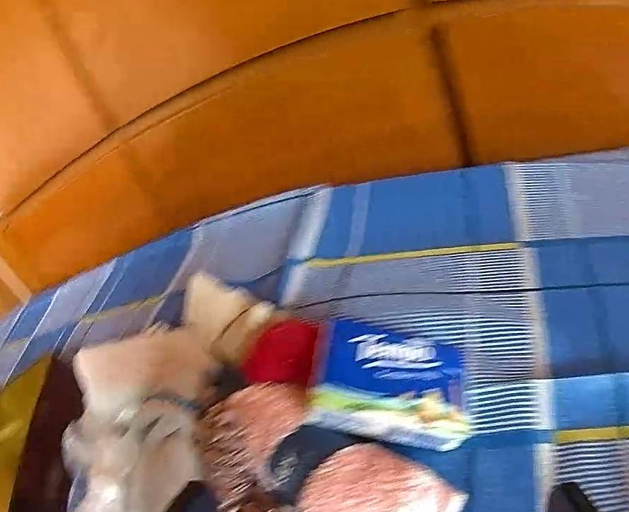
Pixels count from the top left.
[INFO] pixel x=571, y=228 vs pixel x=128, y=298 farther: Pixel x=128, y=298.
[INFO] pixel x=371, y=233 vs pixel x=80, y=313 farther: Pixel x=80, y=313.
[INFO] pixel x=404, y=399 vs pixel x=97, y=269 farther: Pixel x=97, y=269.
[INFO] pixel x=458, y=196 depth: 33.8 cm.
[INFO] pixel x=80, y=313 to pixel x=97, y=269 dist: 10.3 cm.
